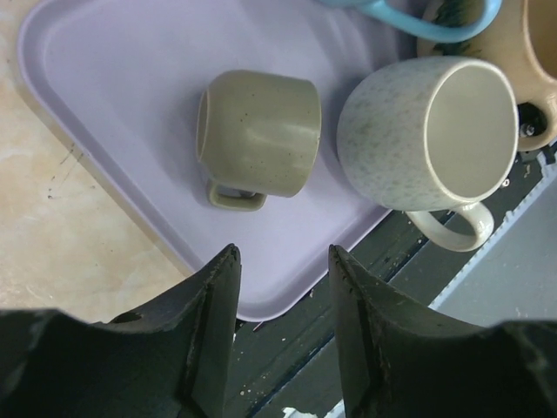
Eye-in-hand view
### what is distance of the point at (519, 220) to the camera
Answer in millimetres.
About 346 mm

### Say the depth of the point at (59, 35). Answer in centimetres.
About 17.1 cm

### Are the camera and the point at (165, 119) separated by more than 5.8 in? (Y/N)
Y

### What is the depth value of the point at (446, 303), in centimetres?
About 30.8 cm

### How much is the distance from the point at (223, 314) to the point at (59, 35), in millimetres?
About 166 mm

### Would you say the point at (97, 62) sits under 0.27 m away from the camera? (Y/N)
Y

